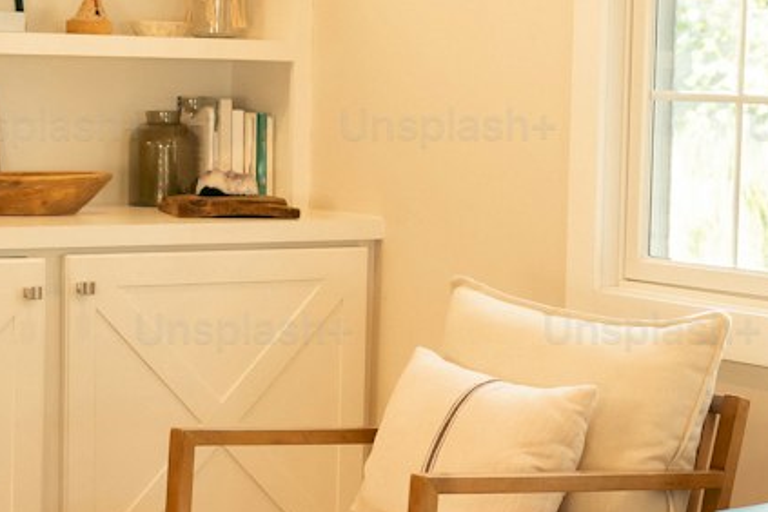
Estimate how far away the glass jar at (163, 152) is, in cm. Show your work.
Opposite edges: (158, 110), (158, 208)
Physical size ≈ 23.4 cm
Size in the image = 208 - 110 = 98 px
Focal length ≈ 2440 px
Distance = focal length · physical size / size in the image = 2440 · 23.4 / 98 = 582.6 cm
